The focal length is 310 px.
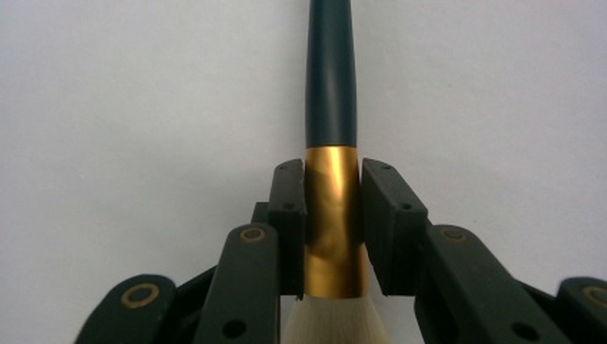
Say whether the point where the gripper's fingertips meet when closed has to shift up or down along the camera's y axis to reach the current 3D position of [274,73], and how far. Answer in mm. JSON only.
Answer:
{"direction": "up", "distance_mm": 48}

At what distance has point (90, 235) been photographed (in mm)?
137

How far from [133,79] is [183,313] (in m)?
0.12

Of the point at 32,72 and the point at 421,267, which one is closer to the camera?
the point at 421,267

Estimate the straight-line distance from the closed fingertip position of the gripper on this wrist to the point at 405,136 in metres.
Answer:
0.04

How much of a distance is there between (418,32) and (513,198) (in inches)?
2.98

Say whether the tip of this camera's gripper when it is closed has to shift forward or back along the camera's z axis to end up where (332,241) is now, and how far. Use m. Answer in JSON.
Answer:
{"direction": "back", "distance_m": 0.024}

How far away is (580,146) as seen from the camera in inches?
4.60

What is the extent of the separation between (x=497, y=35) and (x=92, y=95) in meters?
0.18

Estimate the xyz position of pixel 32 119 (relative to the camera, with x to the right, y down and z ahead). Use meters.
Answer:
(-0.128, -0.025, 0.146)

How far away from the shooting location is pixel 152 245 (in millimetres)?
133

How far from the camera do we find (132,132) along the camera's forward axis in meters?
0.14

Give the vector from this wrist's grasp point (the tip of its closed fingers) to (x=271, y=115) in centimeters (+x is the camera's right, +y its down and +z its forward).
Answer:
(-2.2, -3.0, 1.9)

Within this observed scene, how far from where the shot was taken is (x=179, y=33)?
5.54 inches

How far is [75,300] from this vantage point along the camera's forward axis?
0.442ft

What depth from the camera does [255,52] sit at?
13.5 centimetres

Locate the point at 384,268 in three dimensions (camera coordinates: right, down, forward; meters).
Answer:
(0.021, 0.025, 0.079)

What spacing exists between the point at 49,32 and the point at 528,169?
8.71 inches

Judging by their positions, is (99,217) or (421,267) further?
(99,217)

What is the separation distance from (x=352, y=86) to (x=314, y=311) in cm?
6.7

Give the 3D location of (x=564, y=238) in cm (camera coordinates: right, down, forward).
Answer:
(9.7, 2.5, 11.4)

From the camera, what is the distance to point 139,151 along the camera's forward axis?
0.451 ft

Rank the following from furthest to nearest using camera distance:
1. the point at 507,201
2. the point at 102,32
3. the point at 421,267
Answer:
1. the point at 102,32
2. the point at 507,201
3. the point at 421,267

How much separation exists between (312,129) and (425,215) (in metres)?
0.04

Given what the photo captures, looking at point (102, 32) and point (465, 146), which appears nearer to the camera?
point (465, 146)

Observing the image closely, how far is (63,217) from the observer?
0.14 m

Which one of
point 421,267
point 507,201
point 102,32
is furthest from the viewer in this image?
point 102,32
